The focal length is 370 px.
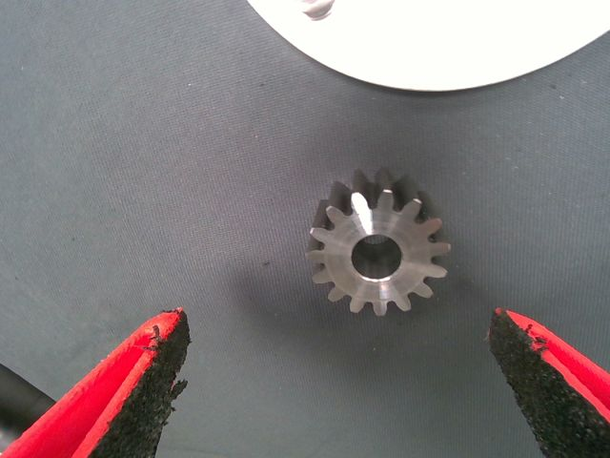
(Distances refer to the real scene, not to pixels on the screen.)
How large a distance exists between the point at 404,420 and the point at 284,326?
7.2 cm

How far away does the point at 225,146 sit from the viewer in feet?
0.41

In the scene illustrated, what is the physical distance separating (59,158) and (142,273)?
53mm

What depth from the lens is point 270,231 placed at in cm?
13.7

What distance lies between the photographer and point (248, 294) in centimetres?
14.9

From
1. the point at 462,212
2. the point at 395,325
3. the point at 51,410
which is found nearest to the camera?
the point at 51,410

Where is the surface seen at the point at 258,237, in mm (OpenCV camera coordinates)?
(-18, 0, 138)

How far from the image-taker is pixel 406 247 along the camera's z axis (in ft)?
0.37

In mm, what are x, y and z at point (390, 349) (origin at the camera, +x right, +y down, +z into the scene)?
(34, 47, 151)

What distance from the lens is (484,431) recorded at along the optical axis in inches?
6.43

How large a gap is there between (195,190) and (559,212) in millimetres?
125

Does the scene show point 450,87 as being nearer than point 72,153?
Yes

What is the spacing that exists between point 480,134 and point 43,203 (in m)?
0.16

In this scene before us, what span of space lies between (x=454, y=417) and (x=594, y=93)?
136mm

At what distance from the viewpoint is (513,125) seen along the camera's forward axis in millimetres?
111

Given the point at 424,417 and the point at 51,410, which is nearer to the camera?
the point at 51,410

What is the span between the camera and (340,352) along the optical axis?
0.508 feet

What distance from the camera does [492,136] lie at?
0.11 metres

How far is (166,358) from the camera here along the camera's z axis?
8.3 cm

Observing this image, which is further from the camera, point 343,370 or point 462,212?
point 343,370

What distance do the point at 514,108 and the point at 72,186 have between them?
155 mm

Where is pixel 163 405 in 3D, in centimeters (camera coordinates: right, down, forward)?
(-3.2, 3.8, 8.1)

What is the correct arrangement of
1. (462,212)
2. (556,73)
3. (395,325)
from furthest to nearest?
(395,325), (462,212), (556,73)
